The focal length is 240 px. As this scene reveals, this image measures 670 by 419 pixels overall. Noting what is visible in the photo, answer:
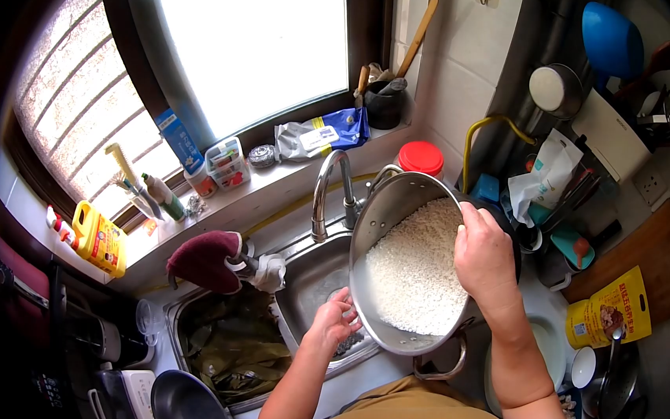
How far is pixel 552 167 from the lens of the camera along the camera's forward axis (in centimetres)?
37.2

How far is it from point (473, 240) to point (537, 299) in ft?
1.728

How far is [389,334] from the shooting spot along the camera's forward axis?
1.383 feet

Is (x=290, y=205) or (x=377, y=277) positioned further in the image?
(x=290, y=205)

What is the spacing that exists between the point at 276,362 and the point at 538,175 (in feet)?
2.638

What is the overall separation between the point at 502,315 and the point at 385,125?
1.952 ft

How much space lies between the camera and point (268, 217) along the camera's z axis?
673mm

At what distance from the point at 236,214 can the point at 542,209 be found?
31.46 inches

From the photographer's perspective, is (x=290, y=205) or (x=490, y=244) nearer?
(x=490, y=244)

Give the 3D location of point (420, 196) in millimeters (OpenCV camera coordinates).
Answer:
(184, -28, 499)

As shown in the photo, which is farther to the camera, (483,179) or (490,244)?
(483,179)

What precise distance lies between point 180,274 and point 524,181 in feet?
2.532

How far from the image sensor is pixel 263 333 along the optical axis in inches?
23.60

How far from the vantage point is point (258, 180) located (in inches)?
24.33

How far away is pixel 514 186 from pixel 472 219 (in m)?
0.370

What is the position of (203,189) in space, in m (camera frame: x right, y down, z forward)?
(-0.345, -0.054, 0.563)

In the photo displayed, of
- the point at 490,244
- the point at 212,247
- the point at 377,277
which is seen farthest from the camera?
the point at 377,277

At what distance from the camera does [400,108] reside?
0.645 metres

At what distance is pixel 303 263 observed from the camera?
70.0cm

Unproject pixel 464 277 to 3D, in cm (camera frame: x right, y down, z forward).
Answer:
(13.9, 7.4, 22.9)

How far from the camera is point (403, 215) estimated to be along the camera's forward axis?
1.785 feet

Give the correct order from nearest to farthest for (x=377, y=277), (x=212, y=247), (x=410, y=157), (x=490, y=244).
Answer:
(x=490, y=244)
(x=212, y=247)
(x=377, y=277)
(x=410, y=157)

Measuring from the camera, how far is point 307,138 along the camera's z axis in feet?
2.052
